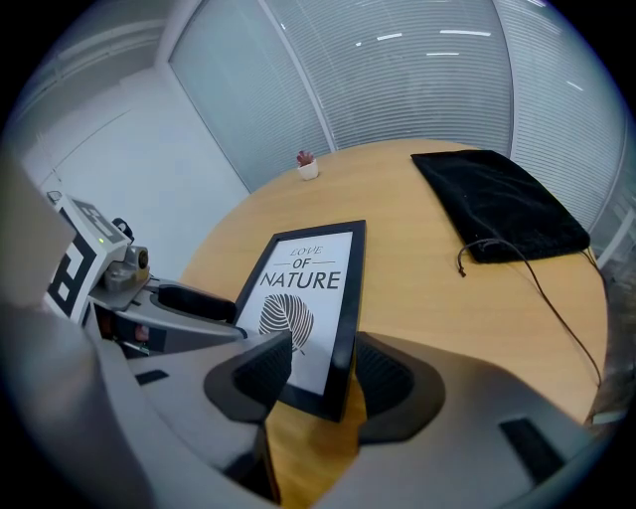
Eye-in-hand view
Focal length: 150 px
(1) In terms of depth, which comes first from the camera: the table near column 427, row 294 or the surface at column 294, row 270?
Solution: The table near column 427, row 294 sits closer.
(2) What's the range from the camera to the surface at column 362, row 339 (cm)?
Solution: About 9.6 cm.
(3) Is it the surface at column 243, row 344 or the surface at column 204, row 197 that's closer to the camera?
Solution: Closer: the surface at column 243, row 344
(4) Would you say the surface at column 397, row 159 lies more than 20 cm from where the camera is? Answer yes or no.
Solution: Yes
